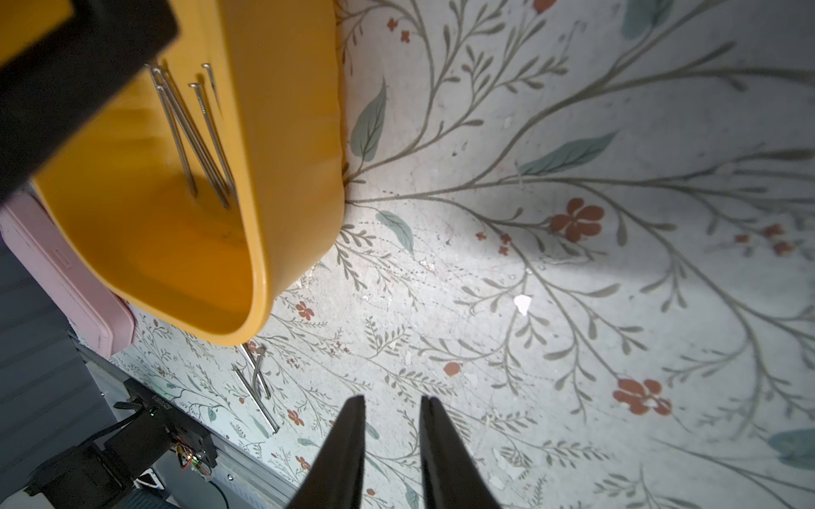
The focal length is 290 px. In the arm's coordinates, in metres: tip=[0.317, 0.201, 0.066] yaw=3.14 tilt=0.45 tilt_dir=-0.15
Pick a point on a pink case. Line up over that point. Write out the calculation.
Pink case: pixel (100, 317)
Where the gripper would land: (448, 313)
Error right in the picture ≈ -0.386 m
Error up in the picture ≈ -0.107 m
Picture right, in the arm's axes = (cos(yaw), sin(yaw)) = (cos(3.14), sin(3.14)) = (-1.000, 0.002)
Picture up, in the arm's axes = (-sin(yaw), cos(yaw)) = (-0.002, -1.000)
Move = error right * picture right + error up * picture up = -0.386 * (-1.000, 0.002) + (-0.107) * (-0.002, -1.000) = (0.386, 0.106) m
New position = tip + move = (0.317, 0.201) + (0.386, 0.106) = (0.703, 0.307) m
Length of the move = sqrt(0.386^2 + 0.106^2) = 0.400 m
Lined up already (within 0.02 m)? 0.400 >= 0.02, so no
